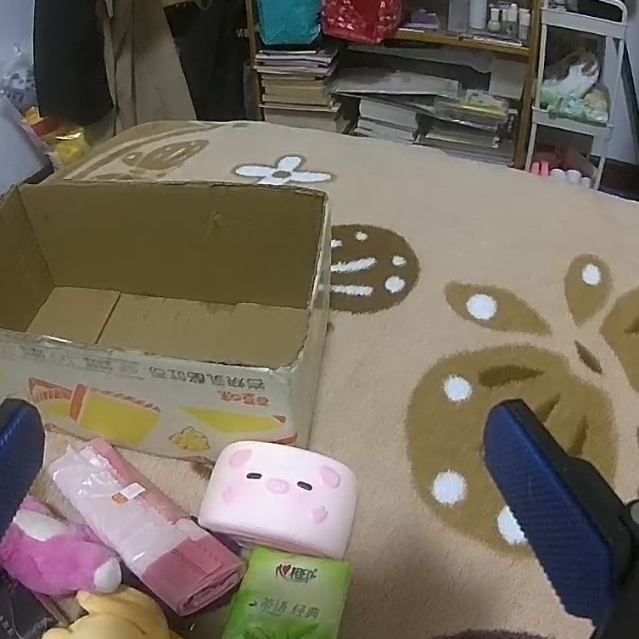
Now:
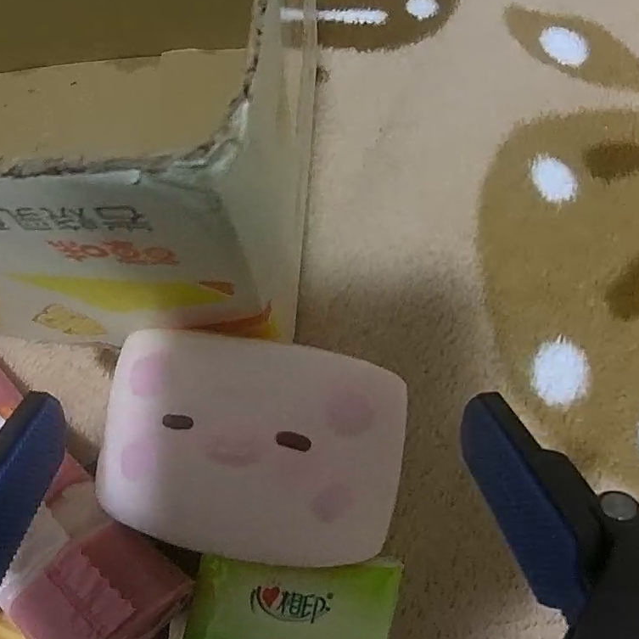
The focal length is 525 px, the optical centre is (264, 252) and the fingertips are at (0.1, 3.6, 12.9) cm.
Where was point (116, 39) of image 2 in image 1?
[209, 291]
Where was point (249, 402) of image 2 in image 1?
[285, 469]
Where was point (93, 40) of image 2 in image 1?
[194, 288]
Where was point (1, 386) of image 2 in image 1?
[136, 473]
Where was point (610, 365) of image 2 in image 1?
[480, 486]
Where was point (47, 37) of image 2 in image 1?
[165, 281]
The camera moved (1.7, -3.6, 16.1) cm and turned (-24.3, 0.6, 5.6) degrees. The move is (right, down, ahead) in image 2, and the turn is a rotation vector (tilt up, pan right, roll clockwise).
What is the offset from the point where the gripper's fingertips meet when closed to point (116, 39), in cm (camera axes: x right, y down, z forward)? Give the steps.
In image 1: (209, 291)
Lens distortion: too large to triangulate
Depth ≈ 22.5 cm
Right of the camera ≈ -7.0 cm
Down from the camera ≈ -10.0 cm
Offset = (right, down, depth) - fingertips = (-7.0, -10.0, 22.5) - (0.1, 3.6, 12.9) = (-7.1, -13.6, 9.6) cm
Between the fingers? no
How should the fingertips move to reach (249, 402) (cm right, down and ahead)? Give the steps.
In image 1: (285, 469)
Lens distortion: too large to triangulate
Depth ≈ 11.1 cm
Right of the camera = (x - centre x) × depth / focal length = (249 - 264) × 11.1 / 525 = -0.3 cm
Down from the camera = (y - centre y) × depth / focal length = (402 - 252) × 11.1 / 525 = 3.2 cm
Offset = (right, down, depth) - fingertips = (-0.3, 3.2, 11.1) - (0.1, 3.6, 12.9) = (-0.4, -0.4, -1.8) cm
Between the fingers? yes
